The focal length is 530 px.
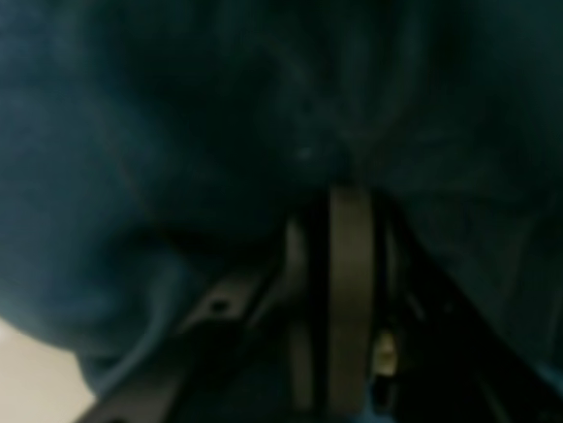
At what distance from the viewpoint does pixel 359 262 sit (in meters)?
0.092

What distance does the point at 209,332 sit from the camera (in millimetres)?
79

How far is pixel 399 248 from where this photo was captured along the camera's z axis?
94 mm

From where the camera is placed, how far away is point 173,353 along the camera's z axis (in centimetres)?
7.4

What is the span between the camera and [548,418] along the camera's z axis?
59 millimetres

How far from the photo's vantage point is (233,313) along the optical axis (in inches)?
3.24

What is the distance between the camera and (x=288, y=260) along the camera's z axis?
0.093m

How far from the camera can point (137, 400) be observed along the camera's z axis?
6.6 centimetres

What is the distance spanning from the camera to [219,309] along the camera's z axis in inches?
3.35
